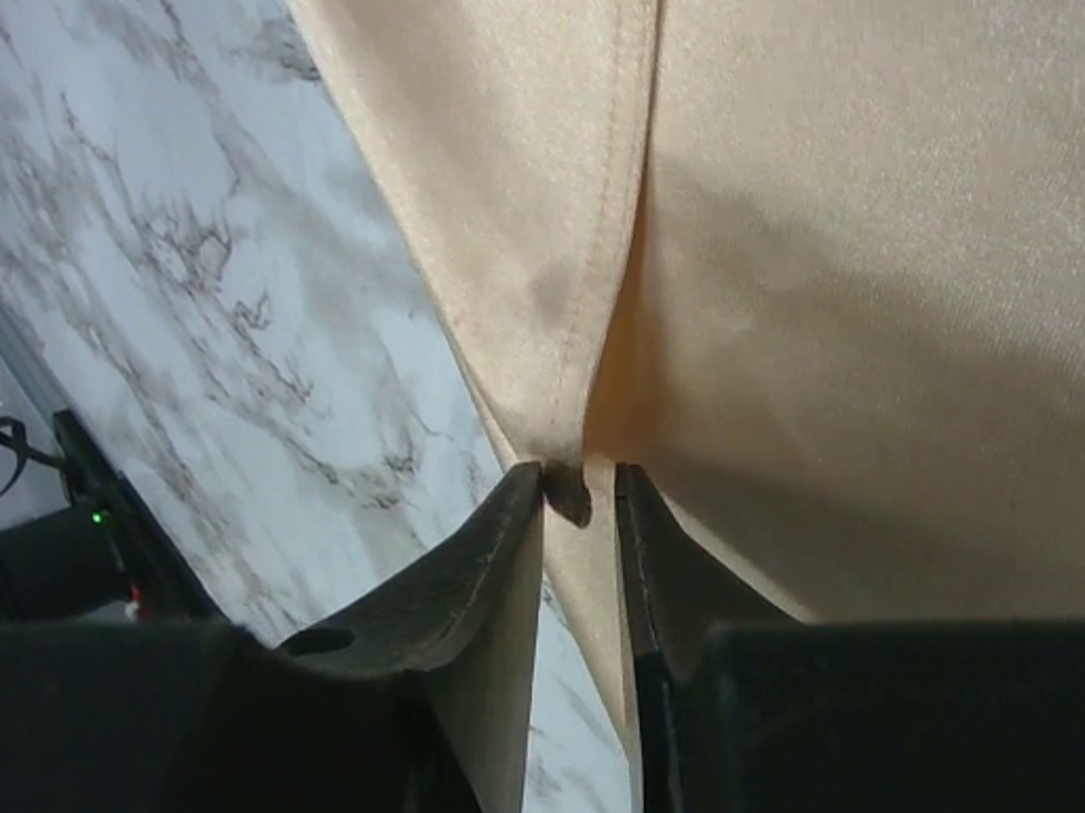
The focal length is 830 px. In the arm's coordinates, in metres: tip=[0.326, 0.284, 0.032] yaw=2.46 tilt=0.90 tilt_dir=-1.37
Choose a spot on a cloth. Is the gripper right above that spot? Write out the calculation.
Cloth: at (832, 195)
Going straight down, the gripper lands at: (632, 458)
Gap right in the picture ~ 0.040 m
Gap up in the picture ~ 0.053 m
Picture right, in the arm's axes = (cos(yaw), sin(yaw)) = (cos(2.46), sin(2.46)) = (-0.777, 0.630)
Picture up, in the arm's axes = (-sin(yaw), cos(yaw)) = (-0.630, -0.777)
Move = gap right * picture right + gap up * picture up = 0.040 * (-0.777, 0.630) + 0.053 * (-0.630, -0.777) = (-0.064, -0.016) m
Goal = tip + move = (0.326, 0.284) + (-0.064, -0.016) = (0.262, 0.268) m
Length of the move = sqrt((-0.064)**2 + (-0.016)**2) = 0.066 m
Lined up (within 0.02 m)? 0.066 >= 0.02, so no
